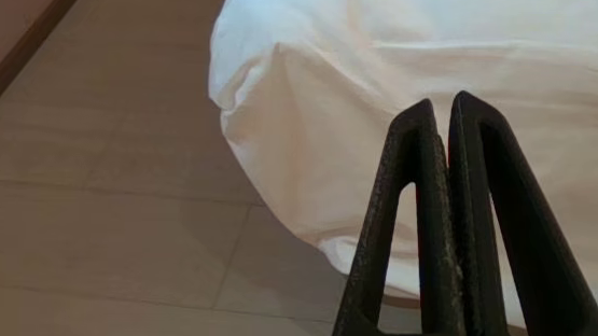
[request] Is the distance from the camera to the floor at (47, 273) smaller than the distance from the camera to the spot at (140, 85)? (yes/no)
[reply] Yes.
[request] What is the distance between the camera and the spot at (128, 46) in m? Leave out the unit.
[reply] 1.39
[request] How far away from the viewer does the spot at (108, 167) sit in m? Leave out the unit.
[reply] 1.20
